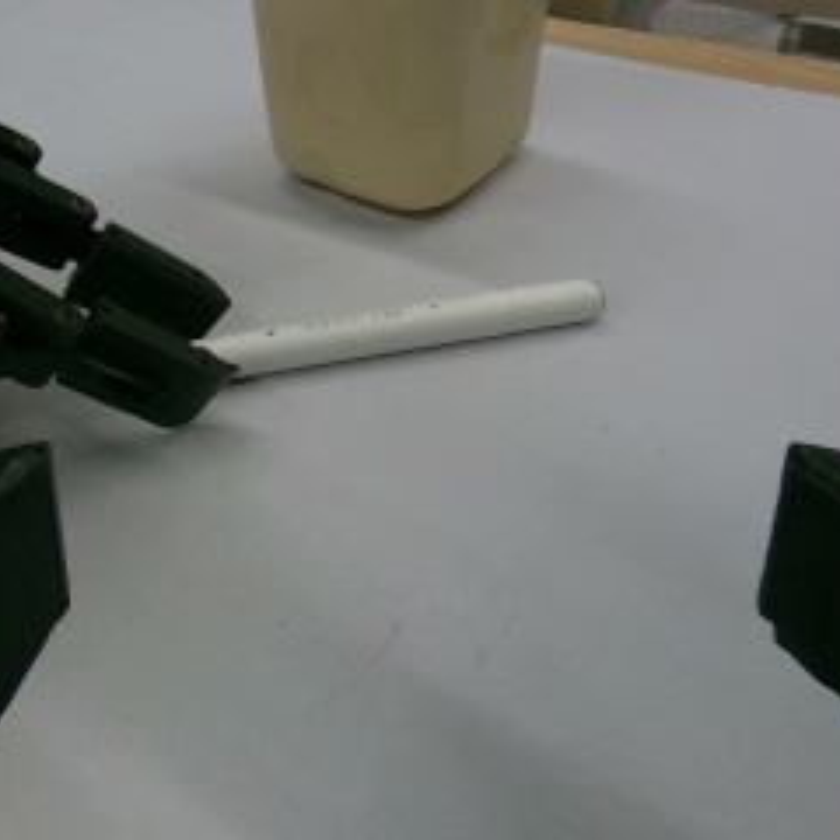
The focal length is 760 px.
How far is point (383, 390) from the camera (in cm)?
21.2
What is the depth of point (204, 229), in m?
0.277
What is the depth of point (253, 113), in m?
0.343
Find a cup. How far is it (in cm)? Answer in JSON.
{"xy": [397, 78], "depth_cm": 23.1}
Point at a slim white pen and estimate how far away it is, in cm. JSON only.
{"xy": [551, 306], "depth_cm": 22.2}
